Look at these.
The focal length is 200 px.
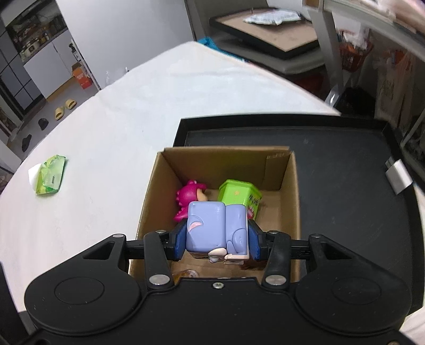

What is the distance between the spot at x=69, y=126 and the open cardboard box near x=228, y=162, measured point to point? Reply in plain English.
About 0.541 m, straight-line.
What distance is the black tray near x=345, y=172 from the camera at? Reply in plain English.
Roughly 0.263 m from the viewpoint.
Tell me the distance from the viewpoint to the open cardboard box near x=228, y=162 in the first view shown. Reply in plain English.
0.217 m from the camera.
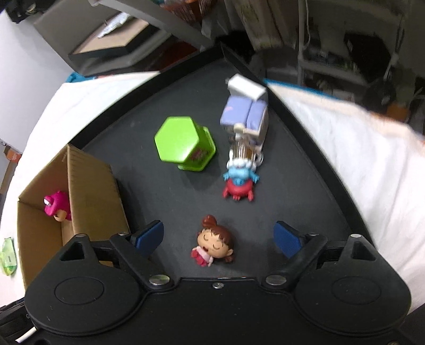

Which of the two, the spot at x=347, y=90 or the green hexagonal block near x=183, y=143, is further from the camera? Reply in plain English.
The spot at x=347, y=90 lies farther out.
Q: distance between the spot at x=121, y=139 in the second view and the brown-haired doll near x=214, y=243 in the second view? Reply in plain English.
0.213 m
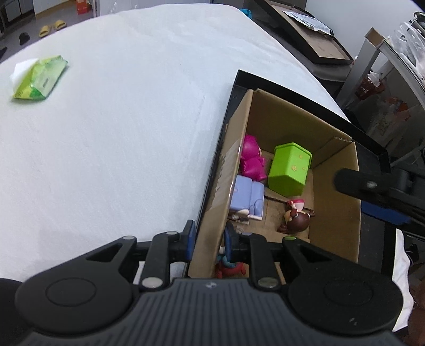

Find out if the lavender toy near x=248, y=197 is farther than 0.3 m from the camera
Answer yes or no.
No.
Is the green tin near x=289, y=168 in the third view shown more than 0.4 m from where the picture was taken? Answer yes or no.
No.
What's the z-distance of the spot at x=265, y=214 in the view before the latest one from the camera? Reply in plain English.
It's about 0.186 m away.
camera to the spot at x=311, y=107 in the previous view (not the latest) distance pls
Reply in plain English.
About 0.205 m from the camera.
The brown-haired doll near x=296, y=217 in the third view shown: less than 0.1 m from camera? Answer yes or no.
No.
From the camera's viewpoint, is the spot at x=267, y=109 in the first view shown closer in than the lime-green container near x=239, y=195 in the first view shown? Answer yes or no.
No.
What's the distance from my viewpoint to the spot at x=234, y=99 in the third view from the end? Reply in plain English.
About 0.380 m.
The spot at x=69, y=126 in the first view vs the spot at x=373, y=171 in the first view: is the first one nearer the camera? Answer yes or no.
No.
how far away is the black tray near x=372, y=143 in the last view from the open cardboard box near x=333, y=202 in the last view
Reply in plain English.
Somewhere around 0.267 m.
